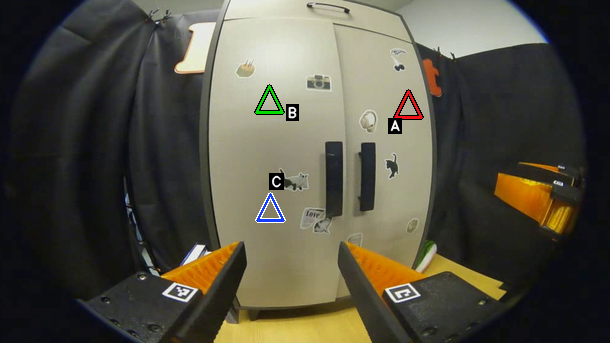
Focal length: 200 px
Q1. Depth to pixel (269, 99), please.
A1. 311 millimetres.

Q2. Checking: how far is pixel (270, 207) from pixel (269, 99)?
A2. 214 millimetres.

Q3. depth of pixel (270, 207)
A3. 334 millimetres.

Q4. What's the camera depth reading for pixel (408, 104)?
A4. 377 millimetres.

